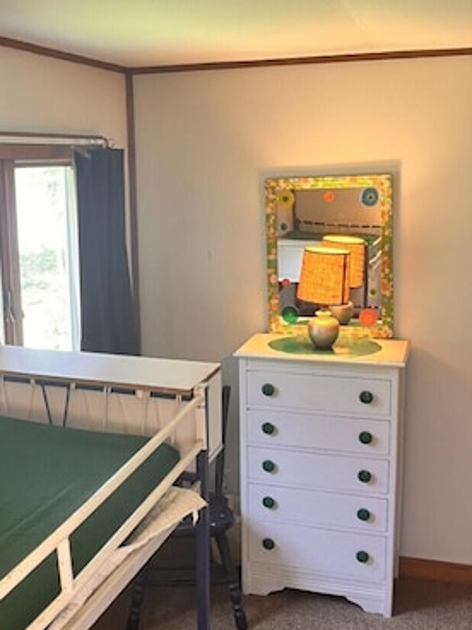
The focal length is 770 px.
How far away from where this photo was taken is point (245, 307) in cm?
369

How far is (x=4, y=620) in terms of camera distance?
1.26 metres

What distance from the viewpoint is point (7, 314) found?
115 inches

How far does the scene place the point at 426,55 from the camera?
3.28 m

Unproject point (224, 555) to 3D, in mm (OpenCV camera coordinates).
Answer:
(-58, 960, 3186)

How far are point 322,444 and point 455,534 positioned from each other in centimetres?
85

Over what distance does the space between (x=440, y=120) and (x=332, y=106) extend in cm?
45

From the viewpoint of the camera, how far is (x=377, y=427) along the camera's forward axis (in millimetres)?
3149

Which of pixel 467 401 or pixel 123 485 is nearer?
pixel 123 485

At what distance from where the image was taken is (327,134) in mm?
3457

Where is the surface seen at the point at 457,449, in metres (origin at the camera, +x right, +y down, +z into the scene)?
(0.94, 0.57, 3.54)

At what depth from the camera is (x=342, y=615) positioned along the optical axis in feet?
10.7

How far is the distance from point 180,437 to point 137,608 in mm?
1281

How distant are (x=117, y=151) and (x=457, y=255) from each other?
153 centimetres

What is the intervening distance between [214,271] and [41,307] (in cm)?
88

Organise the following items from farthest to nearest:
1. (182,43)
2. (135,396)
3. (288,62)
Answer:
(288,62) > (182,43) > (135,396)

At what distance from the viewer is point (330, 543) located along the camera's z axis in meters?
3.27

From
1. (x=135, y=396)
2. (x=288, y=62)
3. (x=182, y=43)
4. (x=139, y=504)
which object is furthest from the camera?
(x=288, y=62)

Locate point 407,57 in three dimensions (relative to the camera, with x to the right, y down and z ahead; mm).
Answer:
(707, -1084, 3304)

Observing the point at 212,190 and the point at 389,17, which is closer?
the point at 389,17

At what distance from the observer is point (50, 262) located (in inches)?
128

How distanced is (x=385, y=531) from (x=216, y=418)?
1.04m
